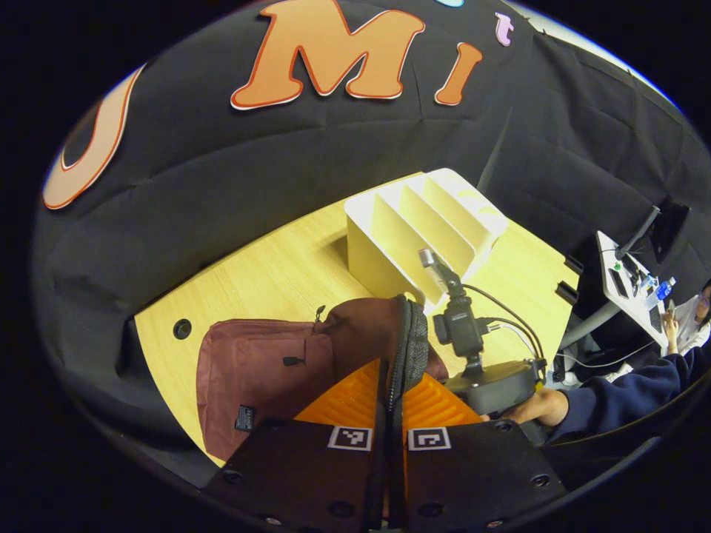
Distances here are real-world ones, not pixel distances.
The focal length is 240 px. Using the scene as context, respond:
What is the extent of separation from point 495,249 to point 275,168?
24.83 inches

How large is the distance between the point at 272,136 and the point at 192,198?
186 mm

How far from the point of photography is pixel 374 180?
2.238 ft

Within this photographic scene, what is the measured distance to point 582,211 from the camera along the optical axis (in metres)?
0.754

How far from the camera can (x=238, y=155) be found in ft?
1.080

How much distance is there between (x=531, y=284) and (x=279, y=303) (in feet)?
2.168

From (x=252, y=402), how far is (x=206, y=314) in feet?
0.836

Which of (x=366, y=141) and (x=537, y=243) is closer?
(x=366, y=141)

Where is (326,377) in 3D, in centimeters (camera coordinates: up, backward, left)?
(-18.5, -31.5, 4.7)

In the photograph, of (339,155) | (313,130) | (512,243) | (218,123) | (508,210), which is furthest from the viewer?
(508,210)

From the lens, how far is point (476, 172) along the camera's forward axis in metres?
1.032

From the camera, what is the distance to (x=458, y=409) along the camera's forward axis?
7.8 centimetres

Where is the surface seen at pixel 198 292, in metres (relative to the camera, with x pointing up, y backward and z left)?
(-0.064, -0.465, 0.373)

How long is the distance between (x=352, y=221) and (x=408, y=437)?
0.369 m

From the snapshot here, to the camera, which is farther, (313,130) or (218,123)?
(313,130)

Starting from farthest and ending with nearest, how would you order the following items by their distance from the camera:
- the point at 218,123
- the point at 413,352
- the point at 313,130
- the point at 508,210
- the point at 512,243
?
the point at 508,210 → the point at 512,243 → the point at 313,130 → the point at 218,123 → the point at 413,352

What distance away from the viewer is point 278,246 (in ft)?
1.875

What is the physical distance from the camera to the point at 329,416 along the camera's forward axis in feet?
0.259

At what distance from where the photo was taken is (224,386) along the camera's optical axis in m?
0.281

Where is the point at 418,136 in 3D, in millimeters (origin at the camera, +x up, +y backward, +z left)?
(430, -572, -168)

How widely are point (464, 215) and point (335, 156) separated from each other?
33.1cm

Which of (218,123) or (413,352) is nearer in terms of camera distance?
(413,352)

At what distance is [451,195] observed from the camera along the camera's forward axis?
0.489 metres
